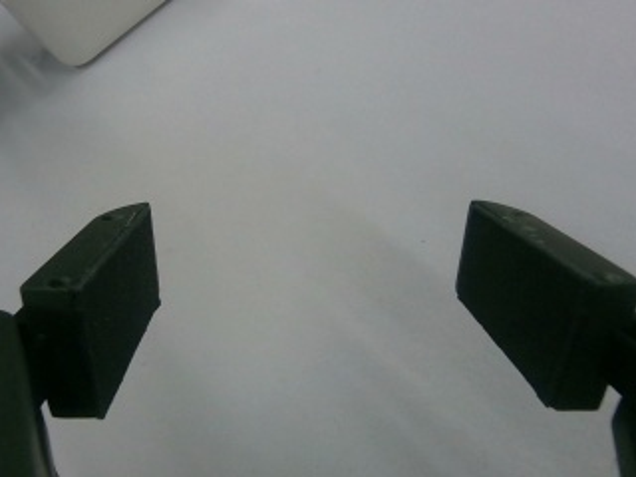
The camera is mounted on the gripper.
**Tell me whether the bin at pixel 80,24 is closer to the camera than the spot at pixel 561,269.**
no

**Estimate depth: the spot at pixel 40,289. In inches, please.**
2.5 inches

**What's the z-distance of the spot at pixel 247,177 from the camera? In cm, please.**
24.1 centimeters

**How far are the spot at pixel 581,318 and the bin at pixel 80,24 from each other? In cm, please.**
36.9 centimeters

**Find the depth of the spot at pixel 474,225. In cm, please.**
10.2 centimeters

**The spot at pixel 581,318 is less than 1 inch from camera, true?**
no

